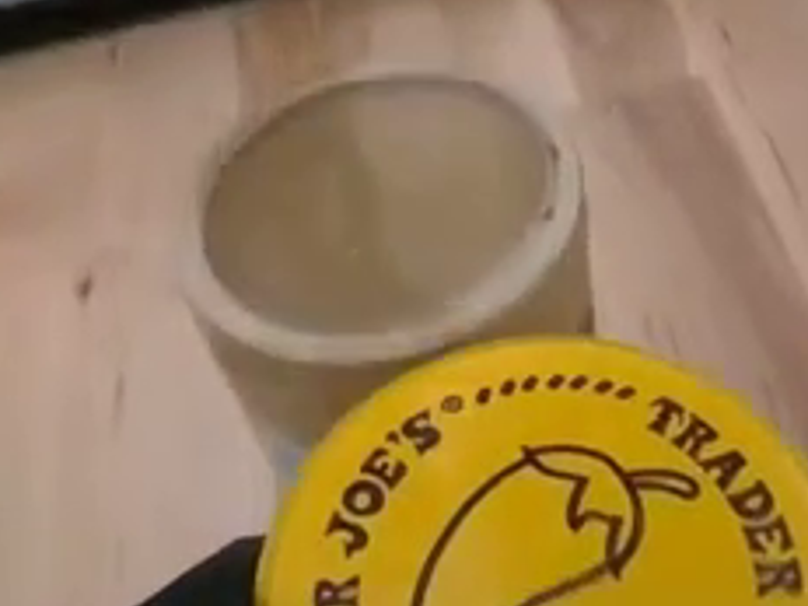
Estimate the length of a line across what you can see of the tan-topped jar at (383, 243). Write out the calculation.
Real size ≈ 5.7 cm
Endpoints: (200, 332), (572, 152)
Apparent size = √((572 − 200)² + (332 − 152)²) = 413 px
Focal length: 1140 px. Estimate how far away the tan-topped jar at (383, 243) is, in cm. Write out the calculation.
Distance = focal length × real size / apparent size = 1140 × 5.7 / 413 = 15.7 cm
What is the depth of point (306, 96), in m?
0.176
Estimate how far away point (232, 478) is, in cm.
27.4
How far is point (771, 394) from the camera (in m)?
0.266
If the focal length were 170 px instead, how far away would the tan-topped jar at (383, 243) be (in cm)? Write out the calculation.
Distance = focal length × real size / apparent size = 170 × 5.7 / 413 = 2.3 cm
